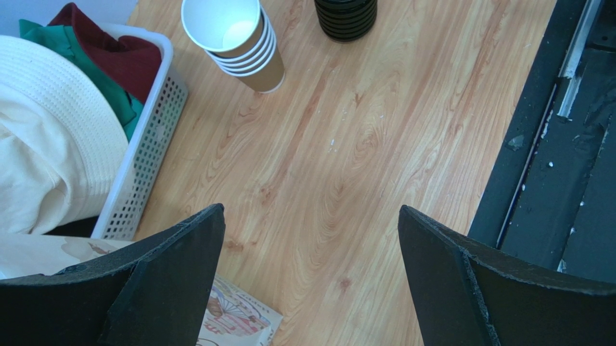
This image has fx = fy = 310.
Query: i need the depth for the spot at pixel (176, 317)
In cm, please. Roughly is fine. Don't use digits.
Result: Ten centimetres
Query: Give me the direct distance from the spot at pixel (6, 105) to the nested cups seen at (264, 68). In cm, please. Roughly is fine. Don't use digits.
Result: Thirty centimetres
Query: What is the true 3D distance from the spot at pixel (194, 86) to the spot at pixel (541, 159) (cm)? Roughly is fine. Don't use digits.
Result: Fifty-three centimetres
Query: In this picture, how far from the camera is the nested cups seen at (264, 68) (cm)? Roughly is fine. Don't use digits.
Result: Forty-two centimetres
